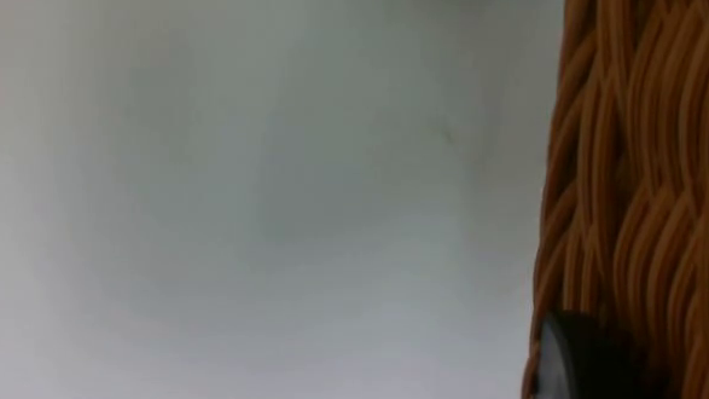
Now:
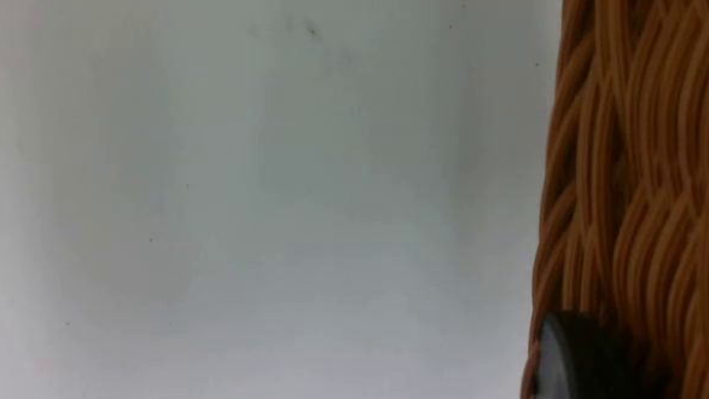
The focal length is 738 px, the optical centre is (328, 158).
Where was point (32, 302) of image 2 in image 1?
[188, 350]
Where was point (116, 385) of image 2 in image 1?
out of view
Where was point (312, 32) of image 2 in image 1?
[453, 146]
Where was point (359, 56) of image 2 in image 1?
[488, 173]
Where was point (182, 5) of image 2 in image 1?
[355, 108]
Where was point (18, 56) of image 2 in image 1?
[221, 133]
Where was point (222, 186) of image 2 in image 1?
[358, 271]
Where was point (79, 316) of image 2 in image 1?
[222, 368]
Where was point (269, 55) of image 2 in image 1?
[416, 161]
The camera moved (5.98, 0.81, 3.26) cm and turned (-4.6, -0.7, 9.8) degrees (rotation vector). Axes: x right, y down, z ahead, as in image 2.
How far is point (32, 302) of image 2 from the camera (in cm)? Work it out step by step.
Same point in image 1: (188, 350)
Lens distortion: small
With the camera's turn undone = (188, 350) rotated by (4.6, 0.7, -9.8) degrees = (229, 308)
Disparity in x = 229 − 32 = 197 px
Pixels from centre = 229 − 328 = -99 px
Depth = (focal length × move right − pixels from centre × move ahead) / disparity = (738 × 5.98 − (-99) × 3.26) / 197 = (4413.24 − (-322.74)) / 197 = 4735.98 / 197 = 24.0 cm
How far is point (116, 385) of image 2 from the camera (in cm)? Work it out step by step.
Same point in image 1: out of view, so can't triangulate
Depth ≈ 25.7 cm
